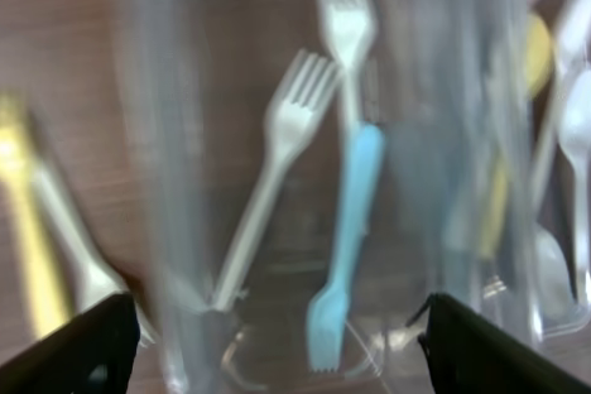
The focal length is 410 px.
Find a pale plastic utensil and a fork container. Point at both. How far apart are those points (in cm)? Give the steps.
Pale plastic utensil: pixel (302, 97), depth: about 25.0 cm
Fork container: pixel (221, 10), depth: about 23.9 cm
Gap in the image plane: about 6.8 cm
Depth gap = 25.0 - 23.9 = 1.1 cm
Distance = sqrt(gap in the image plane^2 + depth gap^2) = sqrt(6.8^2 + 1.1^2) = 6.9 cm
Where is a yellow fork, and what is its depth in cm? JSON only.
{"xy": [8, 155], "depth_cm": 23.5}
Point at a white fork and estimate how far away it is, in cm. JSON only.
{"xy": [347, 17], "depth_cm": 24.7}
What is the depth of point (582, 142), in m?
0.276
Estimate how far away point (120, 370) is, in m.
0.087
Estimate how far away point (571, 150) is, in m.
0.276
